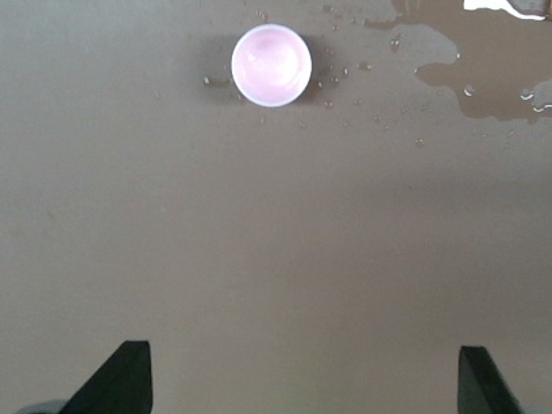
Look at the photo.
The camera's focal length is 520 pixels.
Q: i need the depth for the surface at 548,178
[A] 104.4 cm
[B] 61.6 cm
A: [B] 61.6 cm
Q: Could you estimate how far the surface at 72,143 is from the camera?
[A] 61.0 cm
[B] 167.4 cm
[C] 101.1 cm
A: [A] 61.0 cm
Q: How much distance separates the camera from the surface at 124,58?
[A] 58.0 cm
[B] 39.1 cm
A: [A] 58.0 cm
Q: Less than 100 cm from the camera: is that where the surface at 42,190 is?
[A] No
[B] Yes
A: [B] Yes
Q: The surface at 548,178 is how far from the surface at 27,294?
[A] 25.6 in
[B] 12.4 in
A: [A] 25.6 in
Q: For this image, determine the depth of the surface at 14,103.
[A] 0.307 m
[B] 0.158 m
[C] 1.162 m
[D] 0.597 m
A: [D] 0.597 m
